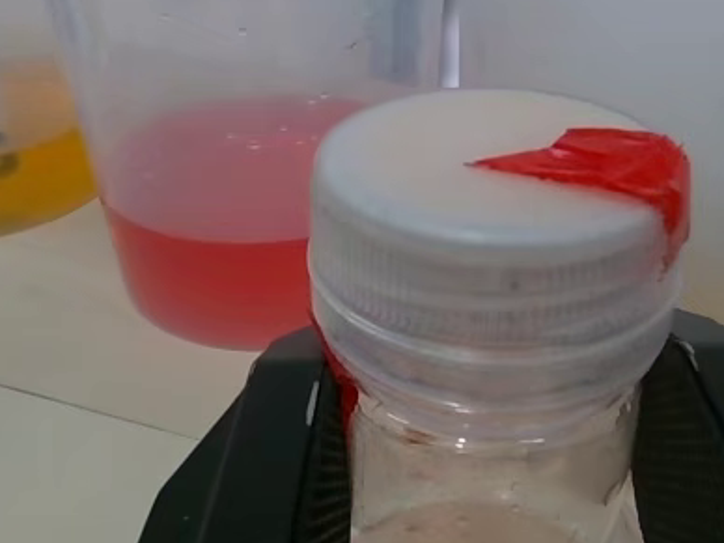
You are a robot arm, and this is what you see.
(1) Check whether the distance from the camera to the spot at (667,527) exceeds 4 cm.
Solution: Yes
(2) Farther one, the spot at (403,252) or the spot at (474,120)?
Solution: The spot at (474,120)
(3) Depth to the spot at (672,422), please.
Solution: 7 cm
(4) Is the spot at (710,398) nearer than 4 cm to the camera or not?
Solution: No
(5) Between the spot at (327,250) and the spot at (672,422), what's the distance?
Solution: 4 cm
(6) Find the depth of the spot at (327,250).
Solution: 7 cm
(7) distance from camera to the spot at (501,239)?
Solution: 6 cm
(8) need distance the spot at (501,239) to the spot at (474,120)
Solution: 3 cm
